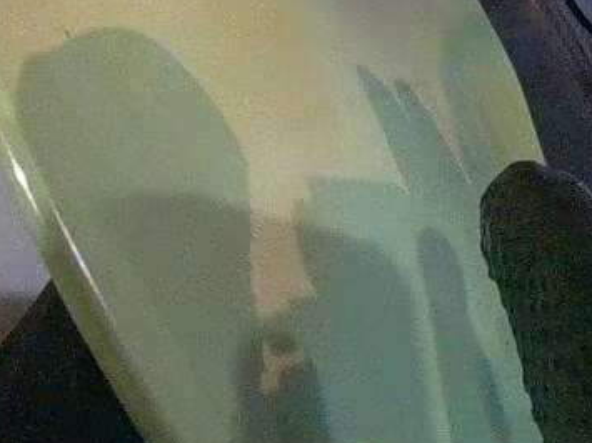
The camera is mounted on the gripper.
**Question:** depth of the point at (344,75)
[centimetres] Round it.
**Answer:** Close to 15 centimeters.

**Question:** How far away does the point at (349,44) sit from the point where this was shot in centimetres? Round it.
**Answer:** 16 centimeters.

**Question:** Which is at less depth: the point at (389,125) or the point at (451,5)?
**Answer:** The point at (389,125) sits closer.

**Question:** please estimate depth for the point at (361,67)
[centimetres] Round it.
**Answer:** 16 centimeters from the camera.

